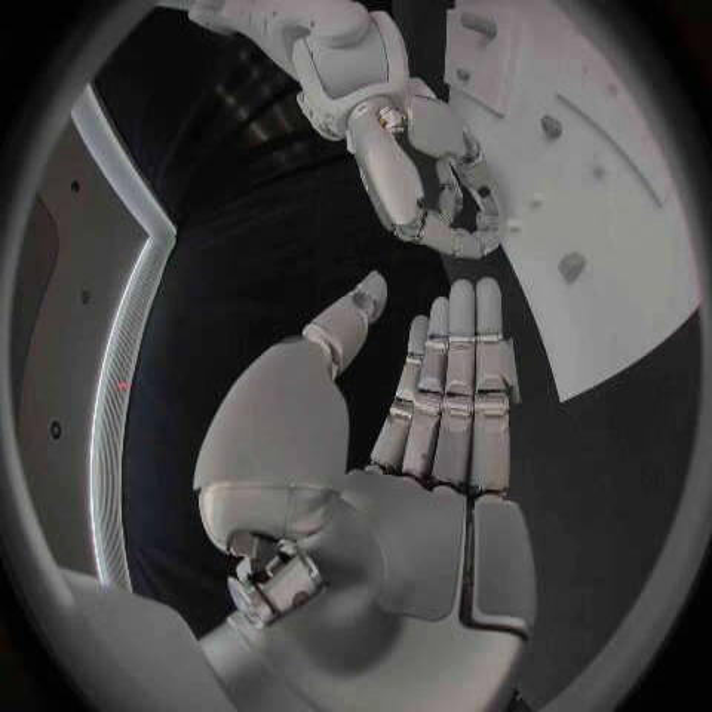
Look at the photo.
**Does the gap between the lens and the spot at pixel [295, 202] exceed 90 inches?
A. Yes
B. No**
B. No

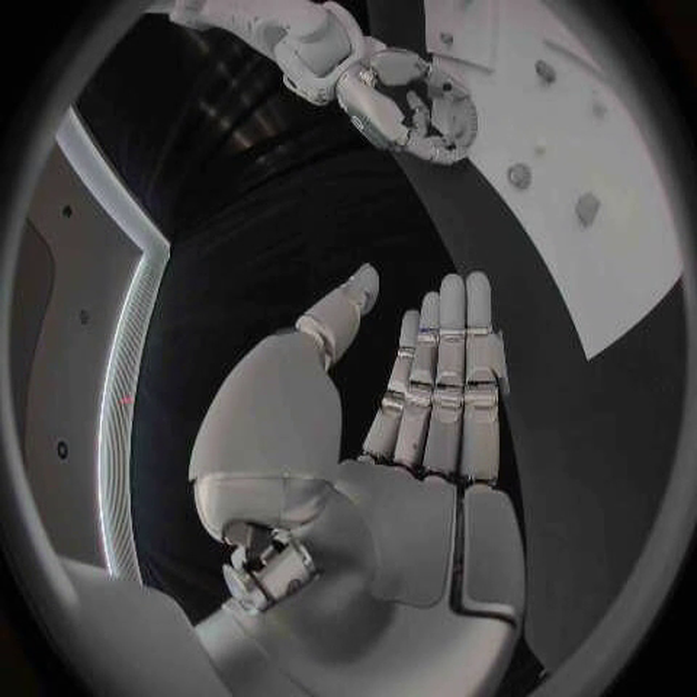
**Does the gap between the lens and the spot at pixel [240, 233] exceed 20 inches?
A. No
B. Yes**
B. Yes

